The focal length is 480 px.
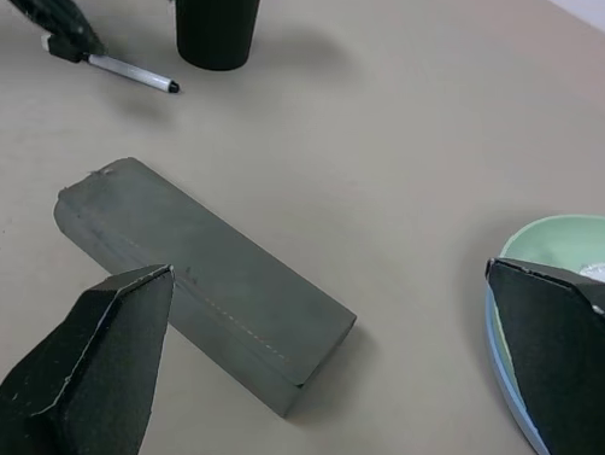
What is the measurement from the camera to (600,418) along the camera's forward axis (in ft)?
0.234

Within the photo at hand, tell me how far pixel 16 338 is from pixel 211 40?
0.236m

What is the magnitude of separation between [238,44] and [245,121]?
6.7 centimetres

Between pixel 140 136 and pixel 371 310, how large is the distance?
0.175 m

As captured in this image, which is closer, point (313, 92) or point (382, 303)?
point (382, 303)

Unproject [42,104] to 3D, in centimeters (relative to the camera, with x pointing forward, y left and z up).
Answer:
(29.1, 16.5, 7.8)

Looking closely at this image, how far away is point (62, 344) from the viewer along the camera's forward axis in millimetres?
66

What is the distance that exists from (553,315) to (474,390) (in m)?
0.171

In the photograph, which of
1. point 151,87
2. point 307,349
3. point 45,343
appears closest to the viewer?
point 45,343

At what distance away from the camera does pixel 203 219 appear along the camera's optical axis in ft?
0.765

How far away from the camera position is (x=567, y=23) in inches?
21.89

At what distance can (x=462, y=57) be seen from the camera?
1.488 ft

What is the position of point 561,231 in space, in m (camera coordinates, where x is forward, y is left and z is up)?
(0.299, -0.159, -0.002)

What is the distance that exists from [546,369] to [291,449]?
143mm

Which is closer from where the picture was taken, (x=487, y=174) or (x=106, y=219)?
(x=106, y=219)

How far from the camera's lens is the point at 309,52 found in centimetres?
39.9

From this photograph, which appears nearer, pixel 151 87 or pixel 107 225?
pixel 107 225

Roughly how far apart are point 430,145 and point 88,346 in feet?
1.057

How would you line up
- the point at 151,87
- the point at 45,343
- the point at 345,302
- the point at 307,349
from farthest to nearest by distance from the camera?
1. the point at 151,87
2. the point at 345,302
3. the point at 307,349
4. the point at 45,343

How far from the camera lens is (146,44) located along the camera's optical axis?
35.3cm

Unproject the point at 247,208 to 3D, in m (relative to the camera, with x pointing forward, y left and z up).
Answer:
(0.278, 0.032, 0.011)

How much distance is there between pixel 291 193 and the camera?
0.292 metres

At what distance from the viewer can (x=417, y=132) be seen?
14.22 inches
